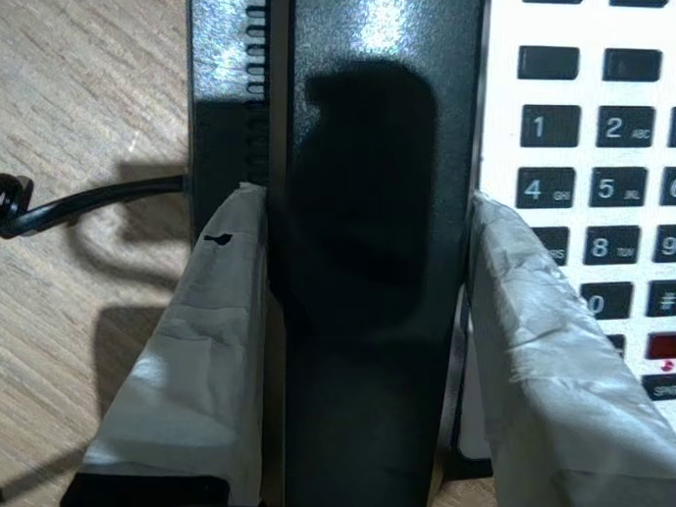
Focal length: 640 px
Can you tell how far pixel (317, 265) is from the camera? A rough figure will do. 5 inches.
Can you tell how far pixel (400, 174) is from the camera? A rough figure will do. 5 inches.
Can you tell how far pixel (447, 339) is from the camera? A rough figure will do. 6 inches.
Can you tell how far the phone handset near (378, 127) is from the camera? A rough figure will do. 5 inches.
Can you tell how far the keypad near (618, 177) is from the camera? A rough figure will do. 7 inches.
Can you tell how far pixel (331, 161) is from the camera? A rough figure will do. 5 inches.
